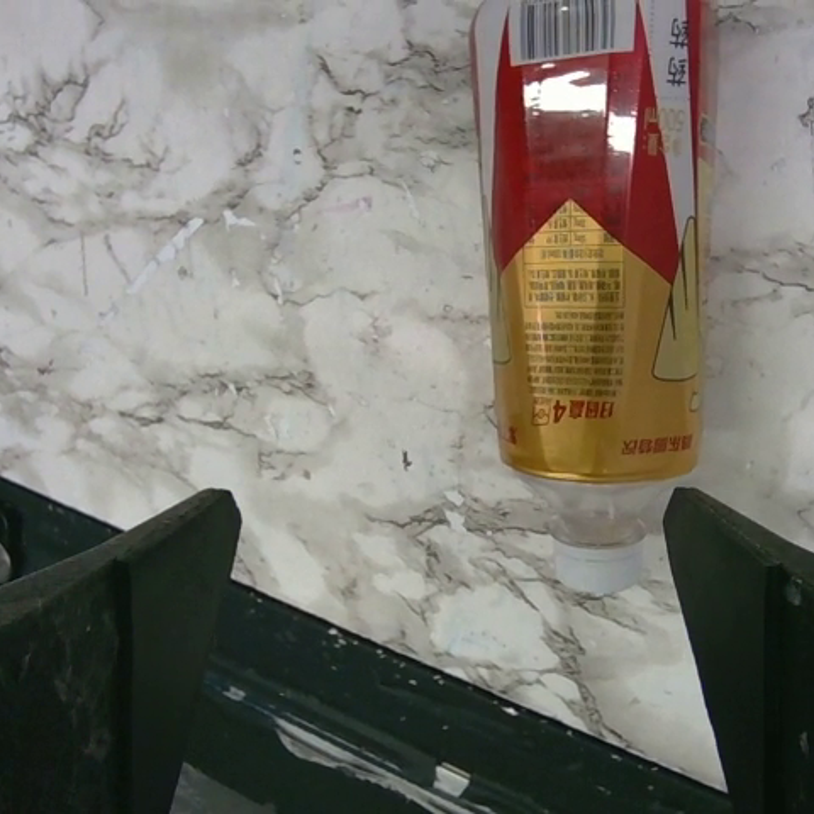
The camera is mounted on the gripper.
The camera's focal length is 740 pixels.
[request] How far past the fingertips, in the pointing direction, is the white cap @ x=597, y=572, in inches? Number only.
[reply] 1.2
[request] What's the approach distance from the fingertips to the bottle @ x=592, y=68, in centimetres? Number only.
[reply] 10.4
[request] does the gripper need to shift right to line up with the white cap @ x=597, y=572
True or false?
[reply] True.
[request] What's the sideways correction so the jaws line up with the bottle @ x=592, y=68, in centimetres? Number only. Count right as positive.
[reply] 3.7
